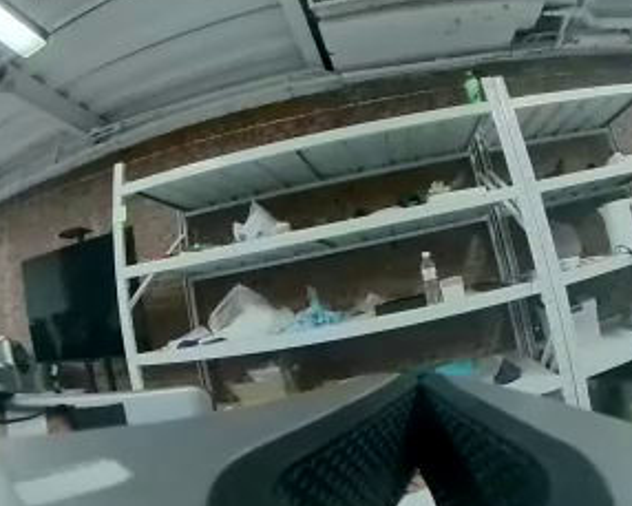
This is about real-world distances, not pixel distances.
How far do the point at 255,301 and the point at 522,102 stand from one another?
152.6cm

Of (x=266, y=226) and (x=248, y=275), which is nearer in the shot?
(x=266, y=226)

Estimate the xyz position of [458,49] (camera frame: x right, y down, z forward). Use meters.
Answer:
(0.832, -1.286, 1.710)

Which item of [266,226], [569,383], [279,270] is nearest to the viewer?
[569,383]

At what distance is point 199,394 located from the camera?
18.1 centimetres

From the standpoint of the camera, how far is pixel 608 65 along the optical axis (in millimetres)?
1512

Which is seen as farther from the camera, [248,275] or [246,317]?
[248,275]

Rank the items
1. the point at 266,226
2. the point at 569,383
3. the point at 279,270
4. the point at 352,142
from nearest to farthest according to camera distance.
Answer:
1. the point at 569,383
2. the point at 352,142
3. the point at 266,226
4. the point at 279,270

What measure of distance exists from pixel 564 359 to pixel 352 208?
1380 mm

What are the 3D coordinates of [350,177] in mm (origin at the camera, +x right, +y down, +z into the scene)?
(195, -451, 1975)

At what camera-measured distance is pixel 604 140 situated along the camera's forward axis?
149.0cm

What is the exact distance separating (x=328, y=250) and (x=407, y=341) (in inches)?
27.35

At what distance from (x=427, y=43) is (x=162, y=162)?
2015 mm

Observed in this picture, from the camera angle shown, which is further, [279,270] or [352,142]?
[279,270]

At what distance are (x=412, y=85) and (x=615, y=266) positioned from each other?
5.414 feet

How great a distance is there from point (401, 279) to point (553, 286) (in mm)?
902

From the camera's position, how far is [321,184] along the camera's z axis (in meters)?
2.020

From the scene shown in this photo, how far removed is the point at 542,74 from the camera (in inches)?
65.73

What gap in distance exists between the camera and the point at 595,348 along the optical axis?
45.20 inches

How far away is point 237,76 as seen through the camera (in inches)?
90.44

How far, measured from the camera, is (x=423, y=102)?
1919 millimetres

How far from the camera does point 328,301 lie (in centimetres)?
198.2

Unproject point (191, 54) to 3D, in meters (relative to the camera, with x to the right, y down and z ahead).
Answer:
(-0.910, -1.286, 2.063)
